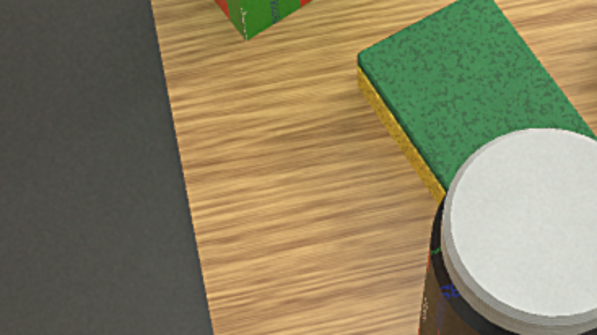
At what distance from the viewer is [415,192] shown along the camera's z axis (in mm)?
502

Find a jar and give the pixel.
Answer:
[529,283]

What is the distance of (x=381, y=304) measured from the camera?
1.588 feet

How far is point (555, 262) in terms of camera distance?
33.6cm

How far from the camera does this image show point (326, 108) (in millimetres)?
519

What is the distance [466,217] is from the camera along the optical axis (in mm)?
343
